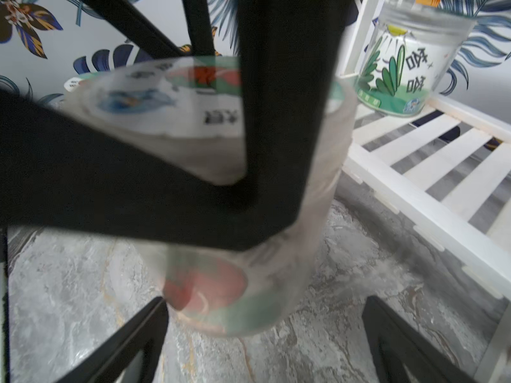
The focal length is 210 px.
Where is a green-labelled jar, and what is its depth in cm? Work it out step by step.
Location: (406, 66)
Endpoints: (370, 45), (446, 70)
Span in pixels = √((446 - 370)² + (70 - 45)²) = 80 px
Physical span ≈ 7.8 cm
Distance from the camera = focal length · physical span / span in pixels = 210 · 7.8 / 80 = 20.5 cm
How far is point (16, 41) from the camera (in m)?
0.386
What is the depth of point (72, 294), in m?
0.212
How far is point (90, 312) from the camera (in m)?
0.203
